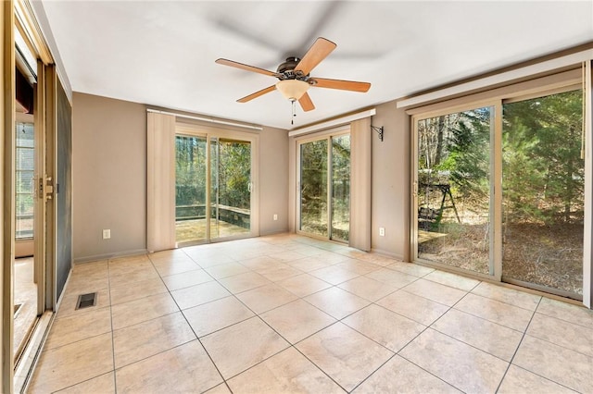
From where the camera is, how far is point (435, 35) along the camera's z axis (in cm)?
206

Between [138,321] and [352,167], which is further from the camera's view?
[352,167]

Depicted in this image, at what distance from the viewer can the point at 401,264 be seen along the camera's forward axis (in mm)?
3393

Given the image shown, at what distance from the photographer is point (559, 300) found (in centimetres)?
233

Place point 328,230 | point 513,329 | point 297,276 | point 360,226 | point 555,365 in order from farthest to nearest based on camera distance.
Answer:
point 328,230
point 360,226
point 297,276
point 513,329
point 555,365

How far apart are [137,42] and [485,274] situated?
13.6 ft

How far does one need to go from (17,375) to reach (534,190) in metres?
4.16

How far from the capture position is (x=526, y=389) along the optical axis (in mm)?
1330

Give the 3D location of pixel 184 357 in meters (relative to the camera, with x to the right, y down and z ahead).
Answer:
(-0.69, 0.99, 1.56)

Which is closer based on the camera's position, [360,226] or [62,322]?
[62,322]

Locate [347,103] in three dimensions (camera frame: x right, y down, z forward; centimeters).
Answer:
(76, -139, 375)

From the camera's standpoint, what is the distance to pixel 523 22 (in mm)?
1896

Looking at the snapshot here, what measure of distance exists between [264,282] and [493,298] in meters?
2.23

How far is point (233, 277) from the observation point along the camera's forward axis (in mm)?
2877

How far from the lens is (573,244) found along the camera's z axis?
2338mm

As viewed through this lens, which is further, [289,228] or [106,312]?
[289,228]

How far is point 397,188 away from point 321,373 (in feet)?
8.98

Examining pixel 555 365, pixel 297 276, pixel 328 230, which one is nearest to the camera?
pixel 555 365

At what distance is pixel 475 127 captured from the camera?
2.90m

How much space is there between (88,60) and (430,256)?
4.44m

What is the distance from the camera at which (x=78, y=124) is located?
10.8ft

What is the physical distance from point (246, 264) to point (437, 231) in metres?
2.52

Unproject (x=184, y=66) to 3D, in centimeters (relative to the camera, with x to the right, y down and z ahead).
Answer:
(-113, -133, 257)
